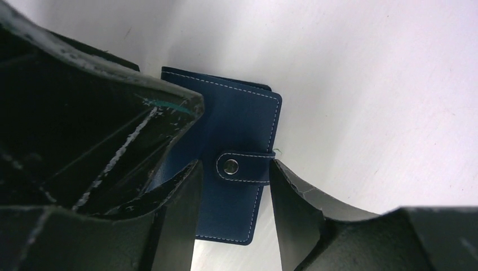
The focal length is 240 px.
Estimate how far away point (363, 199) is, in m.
0.19
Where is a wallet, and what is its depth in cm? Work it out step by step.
Pixel: (228, 140)
Opposite edges: (202, 239), (222, 78)
Apparent size = √((222 - 202)² + (239 - 78)²) = 162 px
Physical size ≈ 10.8 cm
Depth = focal length × physical size / apparent size = 240 × 10.8 / 162 = 16.0 cm
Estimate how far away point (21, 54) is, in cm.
5.7
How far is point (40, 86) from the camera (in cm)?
6.2
